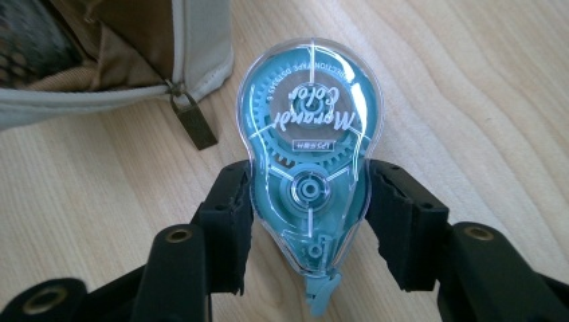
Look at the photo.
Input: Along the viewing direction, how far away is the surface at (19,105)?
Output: 7.1 cm
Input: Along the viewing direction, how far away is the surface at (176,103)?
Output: 11.6 cm
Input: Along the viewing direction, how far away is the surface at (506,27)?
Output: 13.8 cm
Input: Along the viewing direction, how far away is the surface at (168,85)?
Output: 10.9 cm
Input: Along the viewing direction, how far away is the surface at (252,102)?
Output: 9.0 cm
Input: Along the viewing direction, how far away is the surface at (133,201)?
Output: 12.9 cm
